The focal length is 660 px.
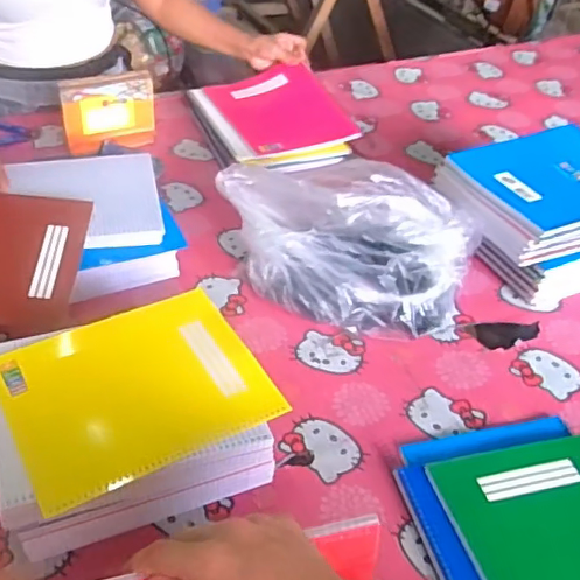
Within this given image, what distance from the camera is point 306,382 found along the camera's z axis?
2.672ft

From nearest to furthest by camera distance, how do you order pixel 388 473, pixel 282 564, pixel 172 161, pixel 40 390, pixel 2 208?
1. pixel 282 564
2. pixel 40 390
3. pixel 388 473
4. pixel 2 208
5. pixel 172 161

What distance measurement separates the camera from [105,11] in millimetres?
1247

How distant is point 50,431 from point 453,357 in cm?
50.6

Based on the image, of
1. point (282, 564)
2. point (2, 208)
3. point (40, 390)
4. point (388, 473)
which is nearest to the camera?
point (282, 564)

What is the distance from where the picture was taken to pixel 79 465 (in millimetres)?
595

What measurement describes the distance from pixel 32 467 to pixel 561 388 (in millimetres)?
631

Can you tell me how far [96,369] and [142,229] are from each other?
258 millimetres

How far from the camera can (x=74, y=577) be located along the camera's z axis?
1.992ft

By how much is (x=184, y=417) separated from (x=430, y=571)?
280mm

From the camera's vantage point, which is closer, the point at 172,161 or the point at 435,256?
the point at 435,256

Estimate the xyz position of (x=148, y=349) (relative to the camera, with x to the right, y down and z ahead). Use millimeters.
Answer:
(-152, 64, 702)

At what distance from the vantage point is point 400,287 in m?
0.868

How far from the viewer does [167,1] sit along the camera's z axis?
52.85 inches

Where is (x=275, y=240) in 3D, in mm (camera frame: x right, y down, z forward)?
(-19, -63, 873)

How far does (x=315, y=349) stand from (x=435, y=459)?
0.688ft

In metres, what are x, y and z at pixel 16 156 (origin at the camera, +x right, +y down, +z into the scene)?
(-0.474, -0.230, 1.129)

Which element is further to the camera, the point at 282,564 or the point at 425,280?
the point at 425,280

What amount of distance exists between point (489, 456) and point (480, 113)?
905 millimetres

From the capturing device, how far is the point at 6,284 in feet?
2.641

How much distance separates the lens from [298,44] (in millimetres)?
1299

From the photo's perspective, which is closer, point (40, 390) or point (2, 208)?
point (40, 390)

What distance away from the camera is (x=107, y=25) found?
4.142 ft
